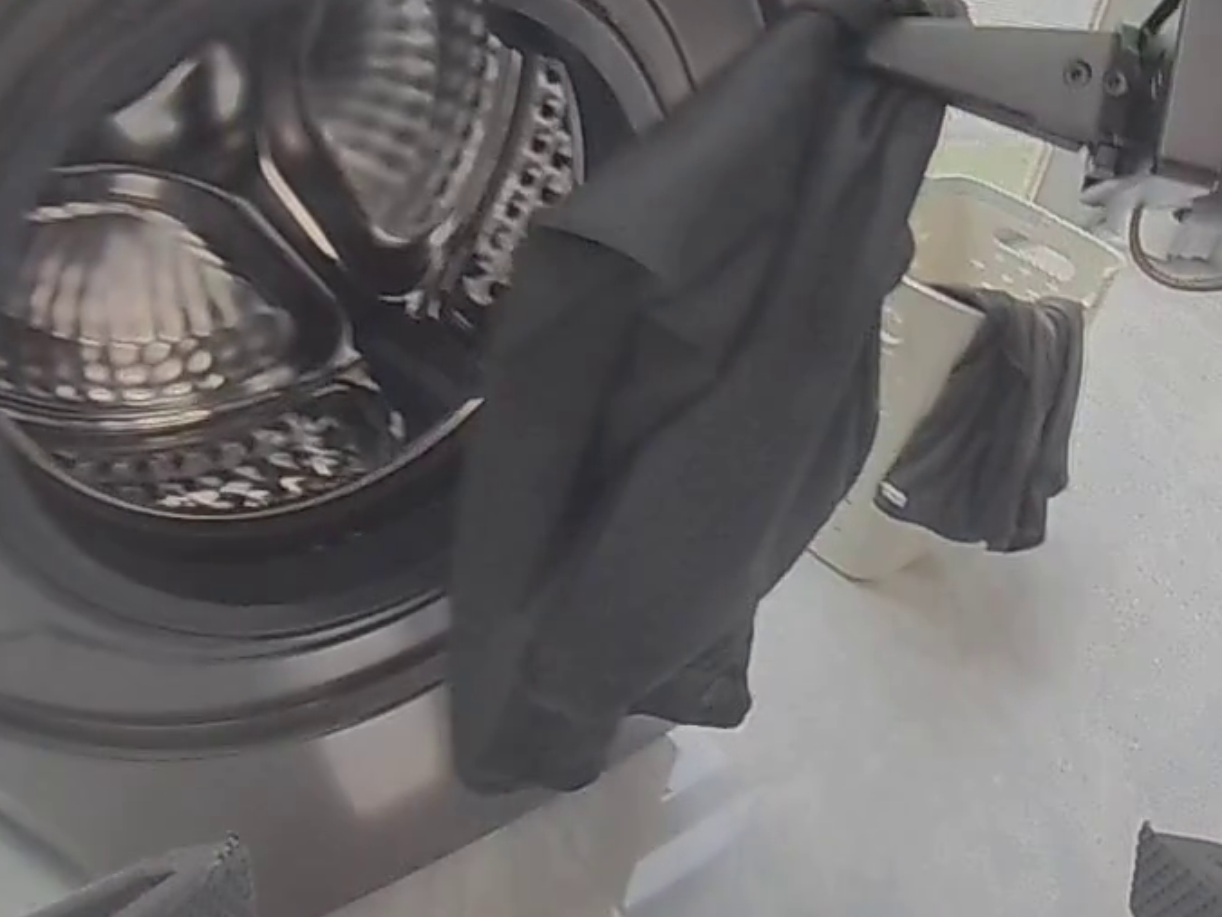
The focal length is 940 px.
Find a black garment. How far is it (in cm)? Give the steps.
Position in the image: (980, 472)
Edges: (953, 540), (1041, 298)
Size in pixels = √((1041 - 953)² + (540 - 298)²) = 258 px
True size ≈ 24.0 cm
Distance = focal length · true size / size in pixels = 940 · 24.0 / 258 = 87.4 cm
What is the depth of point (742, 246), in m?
0.243
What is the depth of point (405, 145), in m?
0.672
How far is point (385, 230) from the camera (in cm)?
69.4
